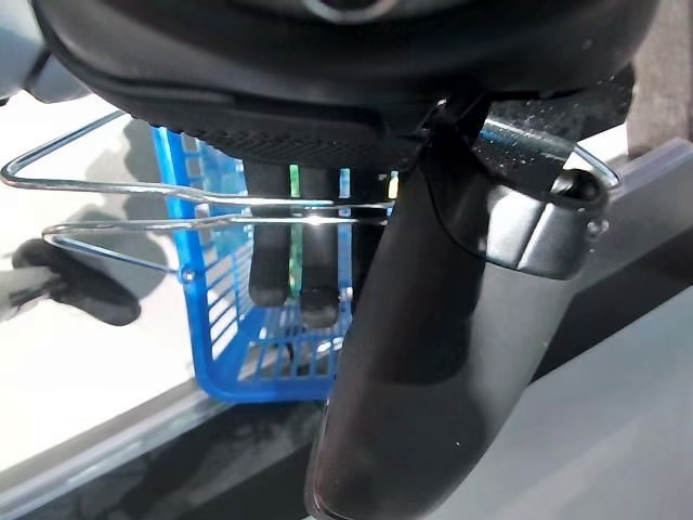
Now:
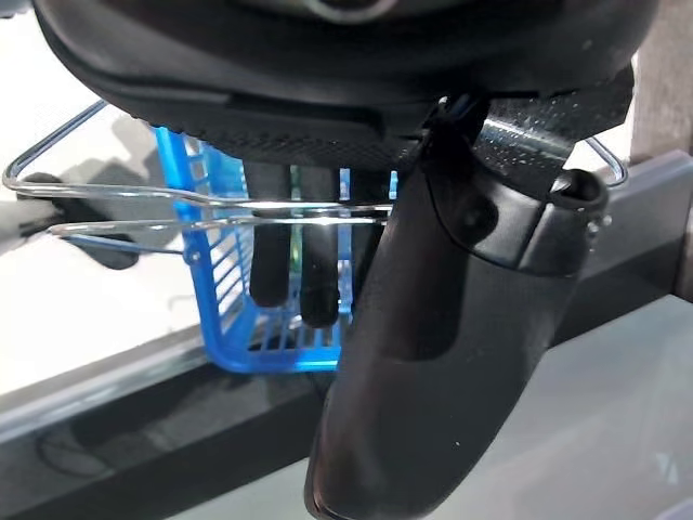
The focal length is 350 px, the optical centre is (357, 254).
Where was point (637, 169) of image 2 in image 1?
[638, 162]
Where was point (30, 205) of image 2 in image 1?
[25, 272]
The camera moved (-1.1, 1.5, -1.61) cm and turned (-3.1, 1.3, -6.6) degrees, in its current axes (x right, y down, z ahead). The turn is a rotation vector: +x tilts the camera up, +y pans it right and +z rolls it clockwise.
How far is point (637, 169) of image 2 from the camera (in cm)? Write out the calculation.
Match in image 1: (638, 162)
Lens distortion: small
Without the rotation = (638, 162) rotated by (3.1, -1.3, 6.6) degrees = (638, 176)
Disparity in y = 176 - 169 = 7 px, too small to triangulate
Depth ~ 63.6 cm
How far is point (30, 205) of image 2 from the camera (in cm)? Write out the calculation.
Match in image 1: (25, 272)
Lens distortion: small
Without the rotation = (25, 272) rotated by (3.1, -1.3, 6.6) degrees = (10, 214)
Disparity in x = 10 - 30 = -20 px
Pixels from centre = 10 - 357 = -347 px
Depth = (focal length * move right - pixels from centre * move ahead) / disparity = (350 * (-1.1) - (-347) * (-1.61)) / (-20) = (-385 - 558.67) / (-20) = -943.67 / (-20) = 47.2 cm
